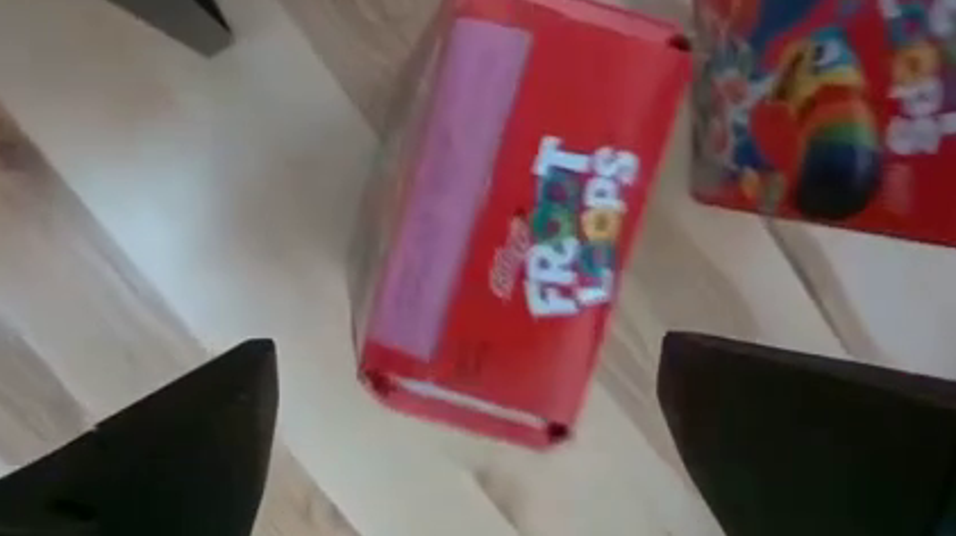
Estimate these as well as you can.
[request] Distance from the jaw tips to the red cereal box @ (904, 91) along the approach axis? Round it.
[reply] About 7 centimetres.
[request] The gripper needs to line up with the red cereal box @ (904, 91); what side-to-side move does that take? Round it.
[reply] 10 centimetres to the right.
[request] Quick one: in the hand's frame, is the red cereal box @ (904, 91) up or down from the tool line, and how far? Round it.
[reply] 3 centimetres up.
